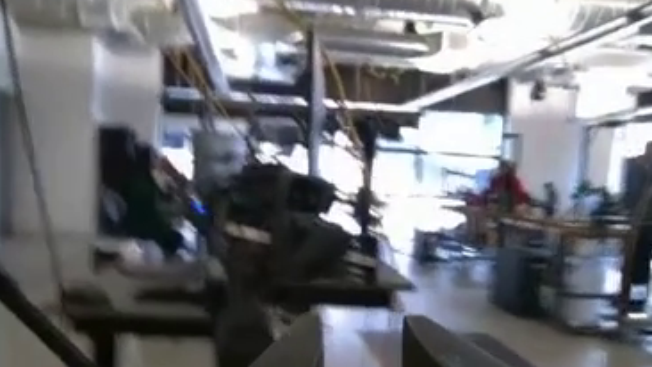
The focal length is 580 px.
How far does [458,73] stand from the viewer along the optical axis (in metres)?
5.821

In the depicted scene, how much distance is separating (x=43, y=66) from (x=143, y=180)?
135.5cm

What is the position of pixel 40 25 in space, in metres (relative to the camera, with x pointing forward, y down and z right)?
(5.018, -1.344, -2.454)

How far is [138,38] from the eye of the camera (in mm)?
5224

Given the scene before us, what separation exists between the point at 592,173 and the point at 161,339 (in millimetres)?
5246

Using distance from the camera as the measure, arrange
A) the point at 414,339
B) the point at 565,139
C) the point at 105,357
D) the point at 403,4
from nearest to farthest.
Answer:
the point at 414,339
the point at 105,357
the point at 403,4
the point at 565,139

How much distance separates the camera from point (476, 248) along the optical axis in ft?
18.789

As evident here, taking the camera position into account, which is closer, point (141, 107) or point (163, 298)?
point (163, 298)

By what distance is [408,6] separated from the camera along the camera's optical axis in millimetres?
4926

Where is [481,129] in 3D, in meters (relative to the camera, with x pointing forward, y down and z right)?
(5.773, -0.522, 1.529)

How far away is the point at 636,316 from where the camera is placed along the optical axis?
15.479ft

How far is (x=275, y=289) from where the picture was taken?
1.879 feet

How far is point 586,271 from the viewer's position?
5.017m

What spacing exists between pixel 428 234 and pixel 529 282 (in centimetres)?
109.6

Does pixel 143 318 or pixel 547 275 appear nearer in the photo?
pixel 143 318

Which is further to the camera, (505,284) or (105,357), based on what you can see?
(505,284)

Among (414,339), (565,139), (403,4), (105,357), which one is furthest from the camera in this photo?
(565,139)

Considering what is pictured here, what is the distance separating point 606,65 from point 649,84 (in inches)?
16.74

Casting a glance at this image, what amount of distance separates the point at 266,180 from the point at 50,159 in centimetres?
499.2

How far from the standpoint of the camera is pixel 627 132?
5.478 m

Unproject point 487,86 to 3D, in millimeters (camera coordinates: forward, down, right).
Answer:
(5785, -938, 1575)

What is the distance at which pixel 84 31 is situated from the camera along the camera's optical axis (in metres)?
5.086

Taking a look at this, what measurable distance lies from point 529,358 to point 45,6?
4.741m
